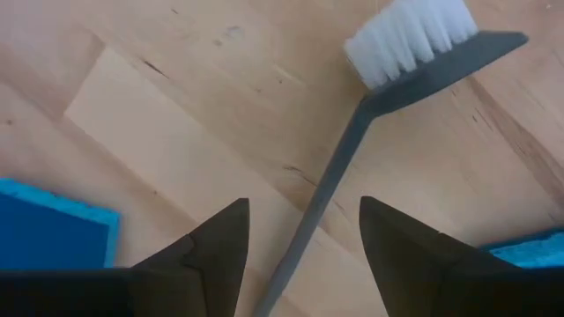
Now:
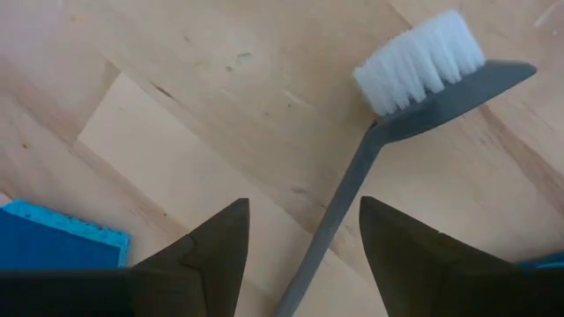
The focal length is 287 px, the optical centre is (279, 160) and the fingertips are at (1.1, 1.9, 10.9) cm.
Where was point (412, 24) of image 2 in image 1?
out of view
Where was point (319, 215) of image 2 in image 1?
[310, 192]
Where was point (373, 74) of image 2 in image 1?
[363, 45]
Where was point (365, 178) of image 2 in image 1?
[354, 152]
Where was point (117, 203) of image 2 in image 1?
[107, 182]
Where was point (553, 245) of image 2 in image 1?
[541, 224]
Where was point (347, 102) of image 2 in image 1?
[337, 78]
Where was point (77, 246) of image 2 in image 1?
[65, 223]
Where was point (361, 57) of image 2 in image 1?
[352, 29]
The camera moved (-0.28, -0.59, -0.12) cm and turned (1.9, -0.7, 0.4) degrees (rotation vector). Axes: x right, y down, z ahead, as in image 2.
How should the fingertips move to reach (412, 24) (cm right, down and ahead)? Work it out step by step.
Match in image 1: out of view, so can't triangulate
Estimated depth ~ 10.9 cm
Right of the camera = (x - centre x) * depth / focal length = (412 - 279) * 10.9 / 287 = 5.1 cm
Down from the camera = (y - centre y) * depth / focal length = (24 - 160) * 10.9 / 287 = -5.2 cm
Offset = (right, down, depth) - fingertips = (5.1, -5.2, 10.9) - (1.1, 1.9, 10.9) = (4.0, -7.1, 0.0) cm
Would closing now pinch that exact spot? no
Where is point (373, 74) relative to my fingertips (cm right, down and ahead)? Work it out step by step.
Match in image 1: (363, 45)
Lens distortion: small
Corrected for the turn = (363, 45) rotated by (-1.9, 0.7, -0.4) degrees = (365, 55)
Disparity in y = 55 - 74 = -19 px
Pixels from centre = 55 - 160 = -105 px
Depth = (focal length * move down - pixels from centre * move ahead) / disparity = (287 * (-0.59) - (-105) * (-0.12)) / (-19) = (-169.33 - 12.6) / (-19) = -181.93 / (-19) = 9.6 cm
Right of the camera = (x - centre x) * depth / focal length = (373 - 279) * 9.6 / 287 = 3.1 cm
Down from the camera = (y - centre y) * depth / focal length = (74 - 160) * 9.6 / 287 = -2.9 cm
Offset = (right, down, depth) - fingertips = (3.1, -2.9, 9.6) - (1.1, 1.9, 10.9) = (2.0, -4.8, -1.3) cm
Would closing now pinch that exact spot? no
